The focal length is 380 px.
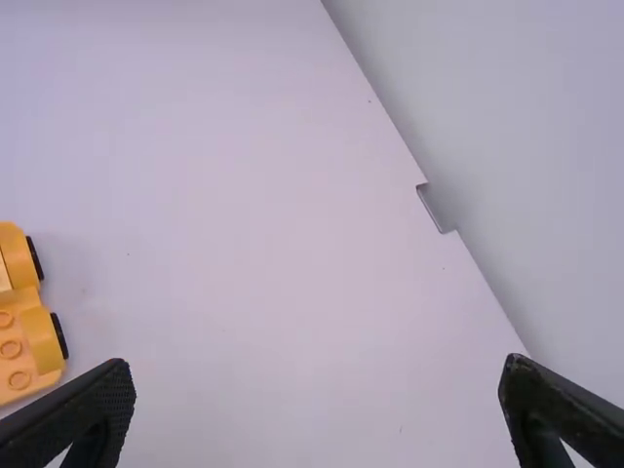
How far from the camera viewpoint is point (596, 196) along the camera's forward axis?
1.176 ft

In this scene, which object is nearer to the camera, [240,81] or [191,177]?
[191,177]

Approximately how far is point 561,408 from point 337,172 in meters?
0.338

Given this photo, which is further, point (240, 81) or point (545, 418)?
point (240, 81)

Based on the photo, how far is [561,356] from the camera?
1.365 feet

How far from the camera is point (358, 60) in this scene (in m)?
0.532

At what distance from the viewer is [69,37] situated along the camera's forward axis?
1.004 ft

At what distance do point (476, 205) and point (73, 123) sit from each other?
1.348ft

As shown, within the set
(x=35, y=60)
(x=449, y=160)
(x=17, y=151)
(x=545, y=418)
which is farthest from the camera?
(x=449, y=160)

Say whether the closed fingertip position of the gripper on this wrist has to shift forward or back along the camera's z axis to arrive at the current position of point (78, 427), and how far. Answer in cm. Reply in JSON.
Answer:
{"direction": "back", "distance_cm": 2.0}

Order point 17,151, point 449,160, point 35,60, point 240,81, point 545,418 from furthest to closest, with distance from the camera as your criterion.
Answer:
point 449,160
point 240,81
point 35,60
point 17,151
point 545,418

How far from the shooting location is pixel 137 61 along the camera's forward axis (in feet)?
1.080

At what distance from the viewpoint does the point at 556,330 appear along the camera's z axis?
413 mm

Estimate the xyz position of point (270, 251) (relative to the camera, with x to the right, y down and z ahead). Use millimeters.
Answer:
(-35, 10, 313)

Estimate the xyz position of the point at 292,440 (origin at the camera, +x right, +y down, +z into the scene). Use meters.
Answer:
(-0.014, 0.136, 0.257)

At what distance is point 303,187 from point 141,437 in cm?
23.4

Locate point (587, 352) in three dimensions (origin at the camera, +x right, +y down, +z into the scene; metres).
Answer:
(0.286, 0.119, 0.395)

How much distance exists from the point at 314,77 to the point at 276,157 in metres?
0.145

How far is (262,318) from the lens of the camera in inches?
11.18

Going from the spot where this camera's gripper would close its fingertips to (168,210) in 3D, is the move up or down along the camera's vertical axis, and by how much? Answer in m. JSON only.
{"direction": "up", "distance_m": 0.056}

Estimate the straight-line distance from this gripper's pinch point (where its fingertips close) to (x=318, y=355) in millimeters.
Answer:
206

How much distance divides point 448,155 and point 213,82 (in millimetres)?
284

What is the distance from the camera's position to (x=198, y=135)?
0.327 metres

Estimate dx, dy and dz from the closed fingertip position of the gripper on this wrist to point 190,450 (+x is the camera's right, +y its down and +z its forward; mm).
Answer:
(-74, 91, 130)

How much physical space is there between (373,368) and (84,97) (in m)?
0.312

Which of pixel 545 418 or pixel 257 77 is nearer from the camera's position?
pixel 545 418

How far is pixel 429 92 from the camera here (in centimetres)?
46.4
